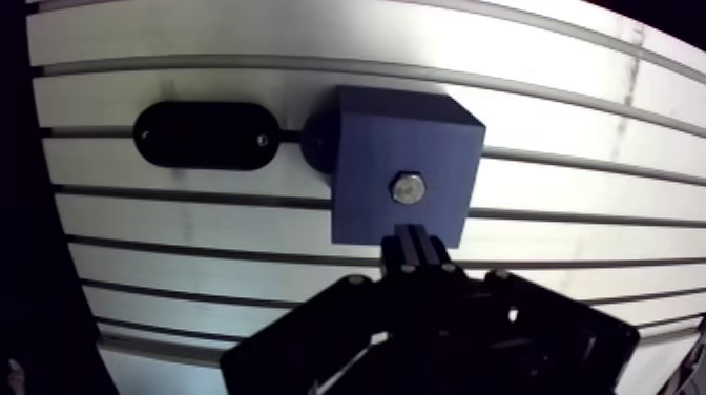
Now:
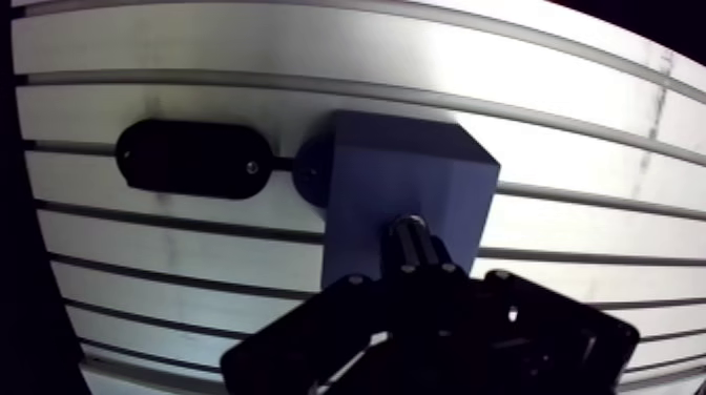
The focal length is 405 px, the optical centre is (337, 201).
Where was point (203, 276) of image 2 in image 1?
[217, 246]
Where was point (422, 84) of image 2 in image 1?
[413, 60]
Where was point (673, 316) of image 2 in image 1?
[660, 275]
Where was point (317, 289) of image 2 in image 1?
[324, 252]
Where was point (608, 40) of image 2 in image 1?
[582, 16]
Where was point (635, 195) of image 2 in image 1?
[613, 158]
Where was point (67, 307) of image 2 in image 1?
[84, 287]
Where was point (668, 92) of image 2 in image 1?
[642, 63]
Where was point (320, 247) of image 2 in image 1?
[328, 213]
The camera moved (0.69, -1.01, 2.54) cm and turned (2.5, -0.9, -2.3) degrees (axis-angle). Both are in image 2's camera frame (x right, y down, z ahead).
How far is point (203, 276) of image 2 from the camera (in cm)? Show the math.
In image 1: (217, 246)
Lens distortion: too large to triangulate
Depth ≈ 28.2 cm
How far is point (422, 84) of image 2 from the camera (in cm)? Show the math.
In image 1: (413, 60)
Lens distortion: too large to triangulate
Depth ≈ 22.0 cm
